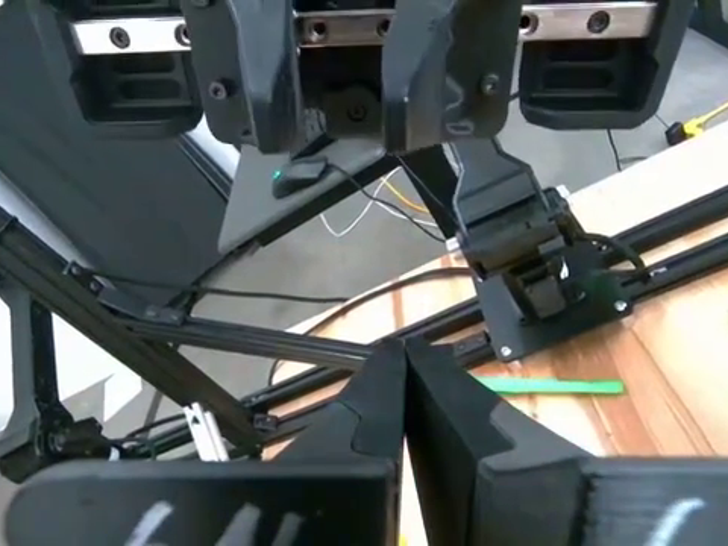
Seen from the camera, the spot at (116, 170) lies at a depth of 108 inches.
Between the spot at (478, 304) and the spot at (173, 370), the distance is 13 inches.
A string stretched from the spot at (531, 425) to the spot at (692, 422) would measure 15 inches.
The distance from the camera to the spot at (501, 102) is 6 inches.
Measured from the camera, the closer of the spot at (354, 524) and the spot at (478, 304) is the spot at (354, 524).
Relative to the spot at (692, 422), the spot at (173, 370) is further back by 5 inches.
